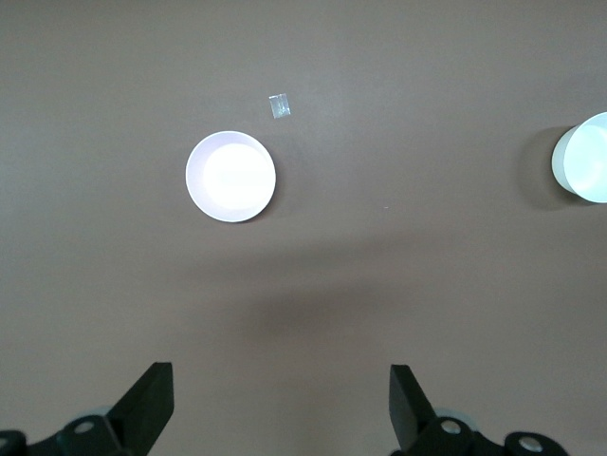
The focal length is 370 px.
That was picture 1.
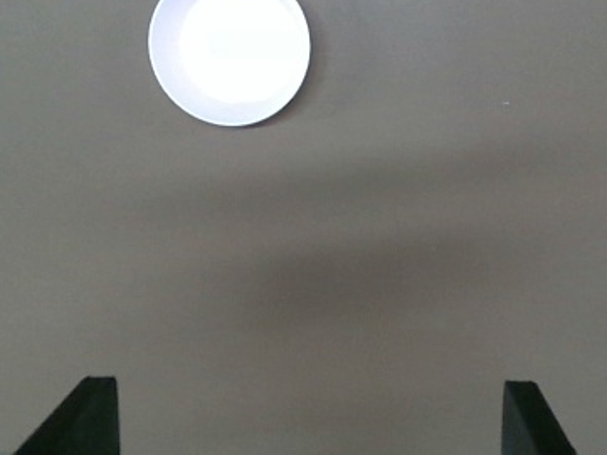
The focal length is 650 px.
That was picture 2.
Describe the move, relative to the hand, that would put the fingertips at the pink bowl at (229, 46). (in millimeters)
It's 90 millimetres left, 111 millimetres up and 365 millimetres forward.
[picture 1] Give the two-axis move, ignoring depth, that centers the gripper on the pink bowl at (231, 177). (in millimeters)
I'd say 98 millimetres left and 107 millimetres up.
